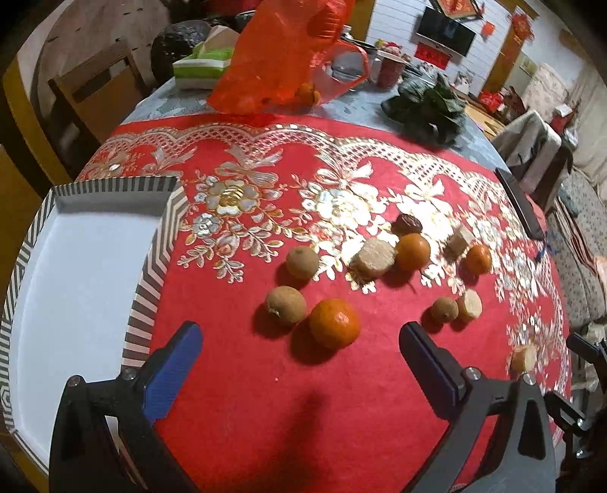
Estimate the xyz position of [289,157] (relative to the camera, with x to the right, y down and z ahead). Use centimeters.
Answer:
(-1.4, -11.1, 24.9)

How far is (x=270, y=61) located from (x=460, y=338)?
0.37 metres

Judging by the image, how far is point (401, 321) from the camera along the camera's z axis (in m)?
0.17

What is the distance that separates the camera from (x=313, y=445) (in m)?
0.12

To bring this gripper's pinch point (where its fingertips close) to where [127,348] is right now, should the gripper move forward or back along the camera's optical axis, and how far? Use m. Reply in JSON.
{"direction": "back", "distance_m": 0.022}

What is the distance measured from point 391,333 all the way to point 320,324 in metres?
0.07

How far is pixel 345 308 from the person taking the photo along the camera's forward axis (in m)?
0.15

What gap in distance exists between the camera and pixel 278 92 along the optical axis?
0.26m

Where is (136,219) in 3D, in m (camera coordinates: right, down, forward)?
(-0.165, -0.036, 0.189)

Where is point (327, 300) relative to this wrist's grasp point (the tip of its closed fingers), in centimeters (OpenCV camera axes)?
(1.7, -0.5, 2.0)

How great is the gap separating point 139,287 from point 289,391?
12.4 centimetres

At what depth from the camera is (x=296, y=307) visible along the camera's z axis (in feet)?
0.49

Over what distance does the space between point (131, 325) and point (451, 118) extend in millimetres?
465

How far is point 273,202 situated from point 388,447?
237 millimetres

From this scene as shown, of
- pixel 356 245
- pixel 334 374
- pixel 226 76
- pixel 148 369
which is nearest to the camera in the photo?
pixel 148 369

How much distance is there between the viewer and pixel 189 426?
120 mm

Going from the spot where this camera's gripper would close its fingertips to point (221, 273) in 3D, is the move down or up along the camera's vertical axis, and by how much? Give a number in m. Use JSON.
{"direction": "up", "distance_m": 0.021}

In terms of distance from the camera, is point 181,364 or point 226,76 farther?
point 226,76

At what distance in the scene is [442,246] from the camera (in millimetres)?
216

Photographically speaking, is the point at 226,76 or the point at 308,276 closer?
the point at 308,276

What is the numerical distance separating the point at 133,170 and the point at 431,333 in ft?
1.22

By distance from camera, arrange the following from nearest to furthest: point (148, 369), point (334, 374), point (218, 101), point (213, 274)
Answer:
point (148, 369)
point (334, 374)
point (213, 274)
point (218, 101)

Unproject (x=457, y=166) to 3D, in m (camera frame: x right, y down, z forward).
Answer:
(0.254, -0.145, 0.299)

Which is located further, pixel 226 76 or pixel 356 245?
pixel 226 76

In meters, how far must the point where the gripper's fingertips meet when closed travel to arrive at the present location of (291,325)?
0.04

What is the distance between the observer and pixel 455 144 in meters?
0.34

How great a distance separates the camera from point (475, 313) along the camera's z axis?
0.544 feet
